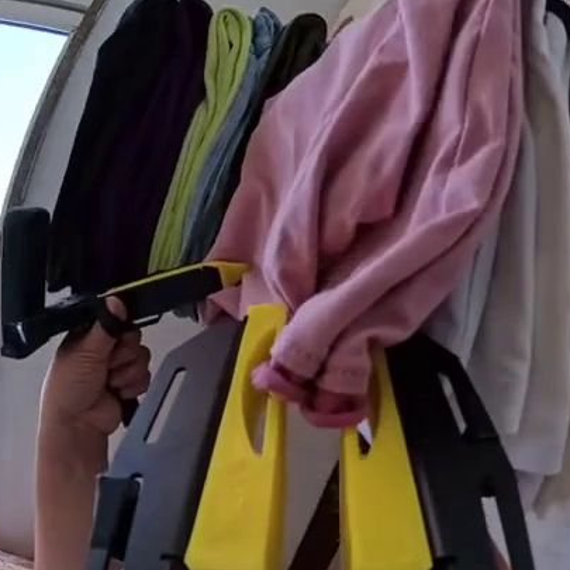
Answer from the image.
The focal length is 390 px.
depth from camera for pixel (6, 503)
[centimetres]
about 87.4 cm
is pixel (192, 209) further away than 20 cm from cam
yes
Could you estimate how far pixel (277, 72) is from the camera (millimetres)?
about 418 mm
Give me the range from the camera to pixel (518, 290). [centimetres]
about 12.0 cm
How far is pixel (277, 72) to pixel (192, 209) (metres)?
about 0.179 m
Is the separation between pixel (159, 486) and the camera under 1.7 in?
no
